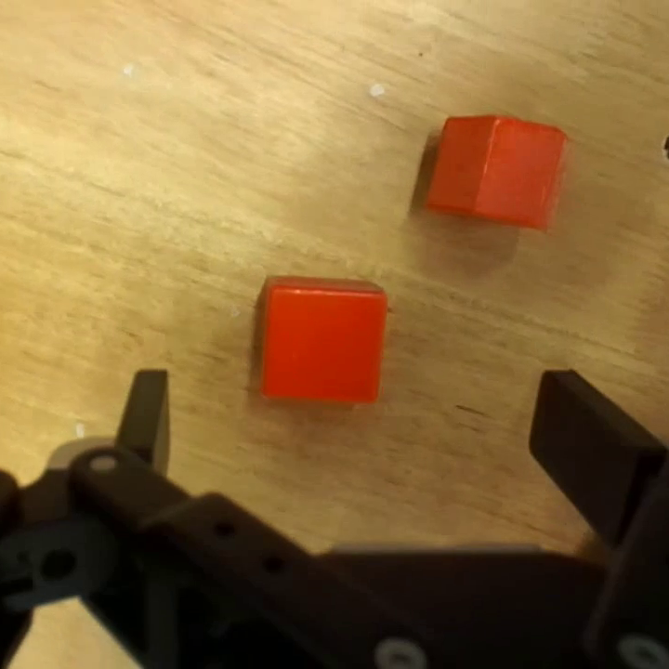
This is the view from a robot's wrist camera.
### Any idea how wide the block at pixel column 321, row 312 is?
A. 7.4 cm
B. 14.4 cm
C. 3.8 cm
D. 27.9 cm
C

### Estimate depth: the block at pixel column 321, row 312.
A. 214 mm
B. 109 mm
A

